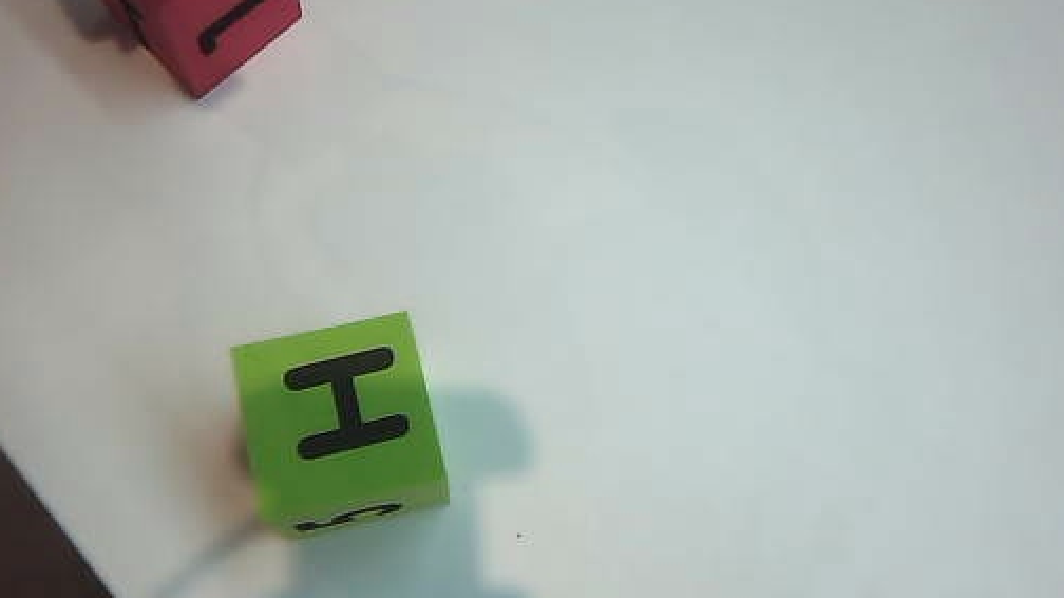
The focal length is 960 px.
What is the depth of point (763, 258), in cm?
33.6
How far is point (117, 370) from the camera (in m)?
0.314
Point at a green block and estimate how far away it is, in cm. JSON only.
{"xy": [340, 434], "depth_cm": 26.2}
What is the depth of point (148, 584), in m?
0.295
